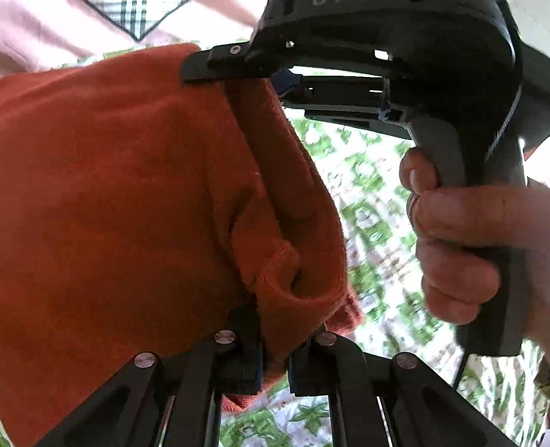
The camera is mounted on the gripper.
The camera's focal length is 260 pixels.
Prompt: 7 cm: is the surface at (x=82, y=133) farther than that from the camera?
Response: yes

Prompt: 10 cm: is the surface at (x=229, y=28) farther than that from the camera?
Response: yes

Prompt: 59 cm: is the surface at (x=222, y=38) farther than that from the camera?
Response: no

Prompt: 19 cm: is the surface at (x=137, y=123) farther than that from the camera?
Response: no

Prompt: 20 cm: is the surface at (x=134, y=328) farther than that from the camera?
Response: no

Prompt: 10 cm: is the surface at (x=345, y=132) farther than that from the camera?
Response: yes

